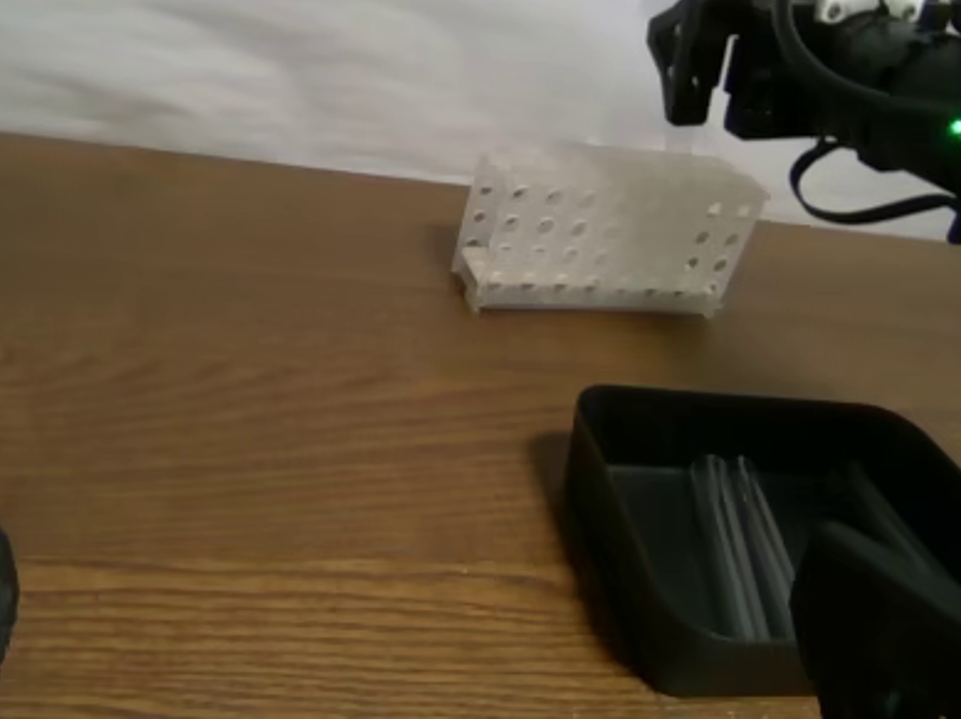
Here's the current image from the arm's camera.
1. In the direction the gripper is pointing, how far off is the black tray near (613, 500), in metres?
Roughly 0.182 metres.
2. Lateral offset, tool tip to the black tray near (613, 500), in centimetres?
7.5 centimetres to the right.
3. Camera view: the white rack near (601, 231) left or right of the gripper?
Right.
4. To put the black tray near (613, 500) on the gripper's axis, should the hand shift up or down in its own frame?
Down.
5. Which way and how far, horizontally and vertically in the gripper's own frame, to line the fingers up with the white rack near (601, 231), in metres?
0.100 metres to the right, 0.122 metres down.
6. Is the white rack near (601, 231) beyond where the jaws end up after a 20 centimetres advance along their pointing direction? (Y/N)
Y.
